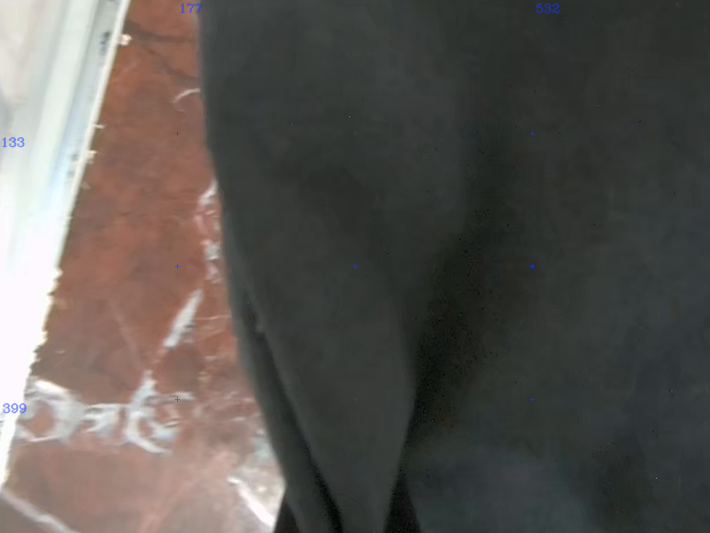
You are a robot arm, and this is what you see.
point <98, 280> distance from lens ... 15.2cm.
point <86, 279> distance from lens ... 15.3cm.
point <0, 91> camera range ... 19.5cm.
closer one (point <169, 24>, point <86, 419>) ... Point <169, 24>.
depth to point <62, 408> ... 16.4cm.
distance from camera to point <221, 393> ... 14.9cm.
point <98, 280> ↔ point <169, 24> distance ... 7.7cm.
